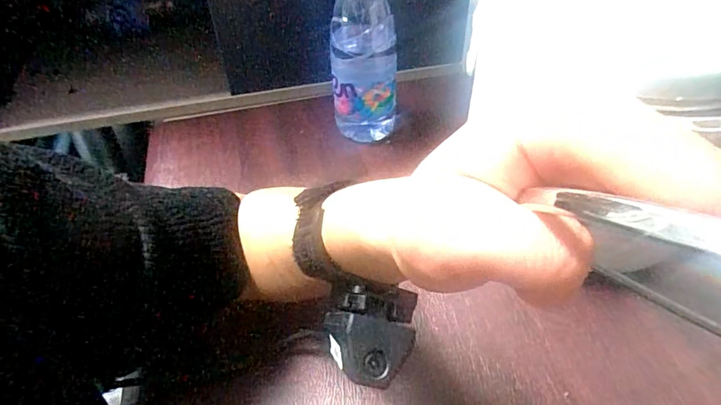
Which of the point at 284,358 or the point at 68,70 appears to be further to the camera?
the point at 68,70

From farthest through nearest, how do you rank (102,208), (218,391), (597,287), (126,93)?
(126,93)
(597,287)
(218,391)
(102,208)

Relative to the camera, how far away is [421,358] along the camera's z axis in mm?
375

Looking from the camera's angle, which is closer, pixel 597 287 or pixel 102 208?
pixel 102 208

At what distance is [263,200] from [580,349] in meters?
0.27

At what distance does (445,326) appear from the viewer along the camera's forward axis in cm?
39.2

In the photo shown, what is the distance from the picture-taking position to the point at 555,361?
0.37 m

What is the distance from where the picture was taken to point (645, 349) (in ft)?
1.21

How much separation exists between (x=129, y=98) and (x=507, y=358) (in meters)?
0.59

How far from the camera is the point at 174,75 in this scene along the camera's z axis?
2.175 ft

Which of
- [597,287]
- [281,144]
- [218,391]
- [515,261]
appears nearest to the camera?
[515,261]

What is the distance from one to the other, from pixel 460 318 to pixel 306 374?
0.13m

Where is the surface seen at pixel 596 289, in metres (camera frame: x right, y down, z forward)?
(0.202, 0.073, 0.405)

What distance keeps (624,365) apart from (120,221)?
0.37 metres

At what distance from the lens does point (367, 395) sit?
1.171 ft

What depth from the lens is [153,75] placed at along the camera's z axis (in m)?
0.66

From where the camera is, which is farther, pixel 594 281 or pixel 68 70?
pixel 68 70

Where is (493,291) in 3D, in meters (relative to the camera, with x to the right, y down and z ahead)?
(0.114, 0.075, 0.408)

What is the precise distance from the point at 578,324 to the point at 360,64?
1.091 ft

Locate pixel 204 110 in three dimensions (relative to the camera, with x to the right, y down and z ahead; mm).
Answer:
(-201, -121, 605)

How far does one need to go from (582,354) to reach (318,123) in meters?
0.38

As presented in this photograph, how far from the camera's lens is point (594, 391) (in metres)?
0.35

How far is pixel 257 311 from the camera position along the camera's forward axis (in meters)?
0.35
